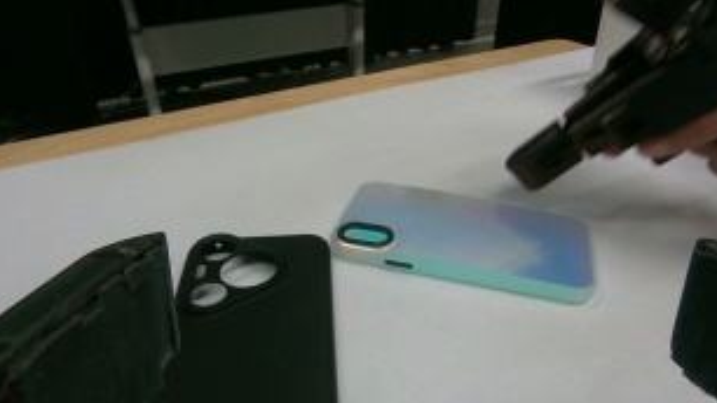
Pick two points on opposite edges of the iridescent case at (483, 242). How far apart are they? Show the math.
True size ≈ 14.4 cm
Endpoints: (342, 216), (591, 263)
Apparent size = √((591 − 342)² + (263 − 216)²) = 253 px
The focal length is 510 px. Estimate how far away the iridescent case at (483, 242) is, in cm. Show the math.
Depth = focal length × true size ÷ apparent size = 510 × 14.4 ÷ 253 = 29.0 cm
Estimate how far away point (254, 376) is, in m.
0.211
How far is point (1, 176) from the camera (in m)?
0.358
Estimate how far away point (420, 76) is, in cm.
59.5
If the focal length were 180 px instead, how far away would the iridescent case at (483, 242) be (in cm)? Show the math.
Depth = focal length × true size ÷ apparent size = 180 × 14.4 ÷ 253 = 10.2 cm
